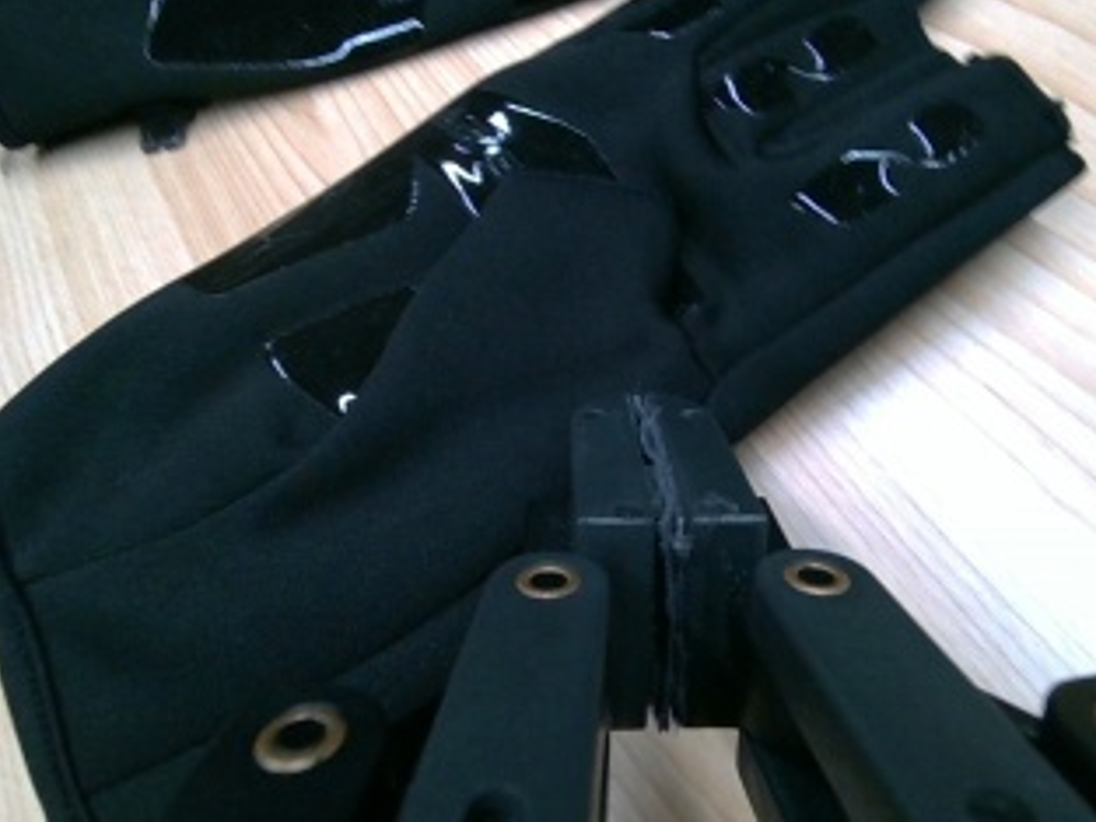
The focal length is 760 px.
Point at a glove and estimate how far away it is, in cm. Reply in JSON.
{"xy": [695, 194], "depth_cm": 13.2}
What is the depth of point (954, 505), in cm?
11.0
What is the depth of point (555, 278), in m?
0.13
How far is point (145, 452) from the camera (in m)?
0.12
